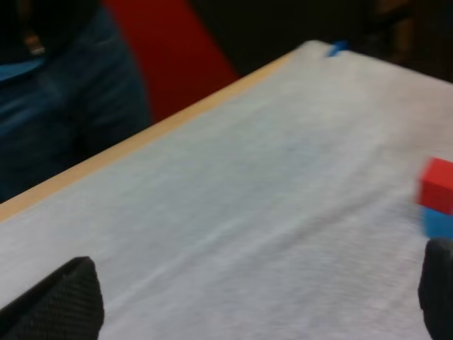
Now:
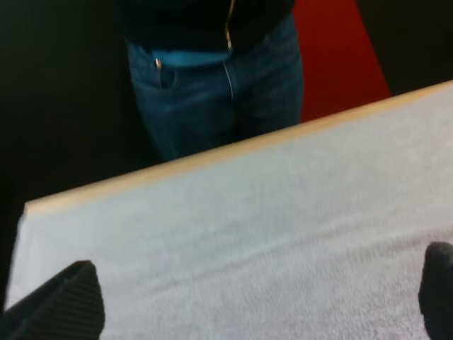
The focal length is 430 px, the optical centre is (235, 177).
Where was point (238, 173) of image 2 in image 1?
[85, 202]
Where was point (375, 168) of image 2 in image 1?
[239, 161]
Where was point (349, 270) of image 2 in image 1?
[236, 291]
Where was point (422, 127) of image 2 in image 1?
[276, 106]
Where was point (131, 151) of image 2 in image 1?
out of view
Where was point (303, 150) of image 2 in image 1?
[157, 156]
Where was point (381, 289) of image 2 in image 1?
[275, 303]
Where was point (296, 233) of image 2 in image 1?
[168, 260]
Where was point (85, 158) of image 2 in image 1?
out of view
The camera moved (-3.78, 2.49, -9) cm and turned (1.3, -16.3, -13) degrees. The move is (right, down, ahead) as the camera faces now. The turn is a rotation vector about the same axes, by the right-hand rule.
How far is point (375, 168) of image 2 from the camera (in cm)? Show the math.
Same point in image 1: (239, 161)
Lens distortion: small
Without the rotation = (239, 161) rotated by (-1.3, 16.3, 13) degrees = (367, 186)
Shift in y = 186 - 168 = 18 px
Pixels from centre = 186 - 177 = 9 px
Depth = (focal length × move down - pixels from centre × move ahead) / shift = (430 × 2.49 - 9 × (-9)) / 18 = (1070.7 - (-81)) / 18 = 1151.7 / 18 = 64.0 cm
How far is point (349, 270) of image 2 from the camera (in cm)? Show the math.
Same point in image 1: (236, 291)
Lens distortion: small
Without the rotation = (236, 291) rotated by (-1.3, 16.3, 13) degrees = (333, 317)
Shift in y = 317 - 270 = 47 px
Pixels from centre = 317 - 177 = 140 px
Depth = (focal length × move down - pixels from centre × move ahead) / shift = (430 × 2.49 - 140 × (-9)) / 47 = (1070.7 - (-1260)) / 47 = 2330.7 / 47 = 49.6 cm
